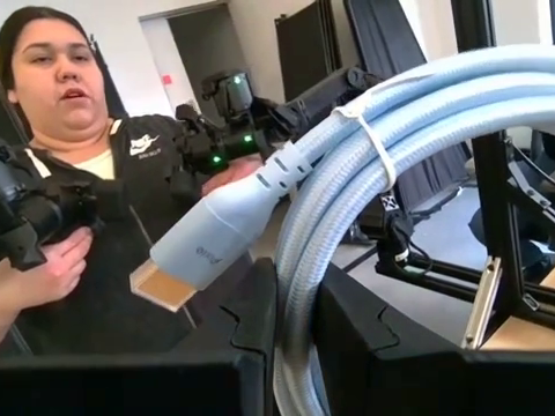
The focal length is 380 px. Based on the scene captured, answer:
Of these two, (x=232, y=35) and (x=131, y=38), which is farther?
(x=232, y=35)

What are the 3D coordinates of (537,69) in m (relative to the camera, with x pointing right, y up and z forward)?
(0.068, 0.036, 0.101)

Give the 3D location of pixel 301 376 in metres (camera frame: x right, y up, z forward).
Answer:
(0.006, -0.044, 0.098)

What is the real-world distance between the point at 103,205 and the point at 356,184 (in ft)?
1.762

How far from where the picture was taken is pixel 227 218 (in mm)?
102

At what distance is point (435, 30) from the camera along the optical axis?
10.067 feet

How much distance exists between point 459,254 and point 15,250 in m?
2.383

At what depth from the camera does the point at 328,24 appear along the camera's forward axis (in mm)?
2703

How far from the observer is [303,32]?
287.7 centimetres

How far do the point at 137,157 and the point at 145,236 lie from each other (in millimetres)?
154

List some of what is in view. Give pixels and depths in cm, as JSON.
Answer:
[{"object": "plug", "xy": [213, 245], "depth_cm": 10.6}]

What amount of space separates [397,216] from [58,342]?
690 mm

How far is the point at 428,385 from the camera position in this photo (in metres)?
0.044

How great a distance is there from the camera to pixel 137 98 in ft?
10.395

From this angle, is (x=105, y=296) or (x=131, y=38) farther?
(x=131, y=38)

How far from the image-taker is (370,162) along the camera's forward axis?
94mm

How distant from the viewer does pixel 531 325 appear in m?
0.599

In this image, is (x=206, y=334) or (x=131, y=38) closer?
(x=206, y=334)
